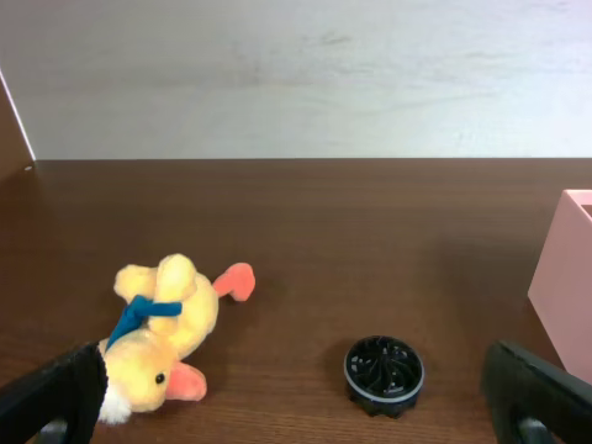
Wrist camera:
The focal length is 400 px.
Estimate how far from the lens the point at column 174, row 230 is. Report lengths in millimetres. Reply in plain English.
The z-distance from the camera to the point at column 174, row 230 is 473 millimetres.
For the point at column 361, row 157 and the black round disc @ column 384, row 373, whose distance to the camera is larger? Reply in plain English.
In terms of distance to the camera, between the point at column 361, row 157 and the black round disc @ column 384, row 373 the larger belongs to the point at column 361, row 157.
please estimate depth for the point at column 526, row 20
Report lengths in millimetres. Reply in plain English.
The depth of the point at column 526, row 20 is 498 millimetres.
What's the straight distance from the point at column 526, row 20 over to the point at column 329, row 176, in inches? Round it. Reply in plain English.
The point at column 329, row 176 lies at a distance from the point at column 526, row 20 of about 12 inches.
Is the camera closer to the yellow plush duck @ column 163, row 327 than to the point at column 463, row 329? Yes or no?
Yes.
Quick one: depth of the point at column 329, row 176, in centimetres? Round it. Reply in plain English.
The estimated depth of the point at column 329, row 176 from the camera is 57 centimetres.
